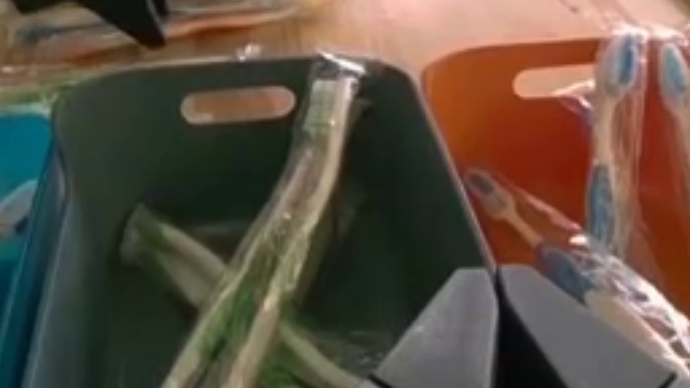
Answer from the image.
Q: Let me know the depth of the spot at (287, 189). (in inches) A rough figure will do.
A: 13 in
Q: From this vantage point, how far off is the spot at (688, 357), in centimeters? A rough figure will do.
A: 24 cm
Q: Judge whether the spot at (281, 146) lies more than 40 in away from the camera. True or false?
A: false
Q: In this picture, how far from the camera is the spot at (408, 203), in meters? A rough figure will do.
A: 0.36 m
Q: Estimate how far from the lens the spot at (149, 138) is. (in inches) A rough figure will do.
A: 15 in
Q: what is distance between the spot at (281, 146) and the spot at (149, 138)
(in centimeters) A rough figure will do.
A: 6 cm
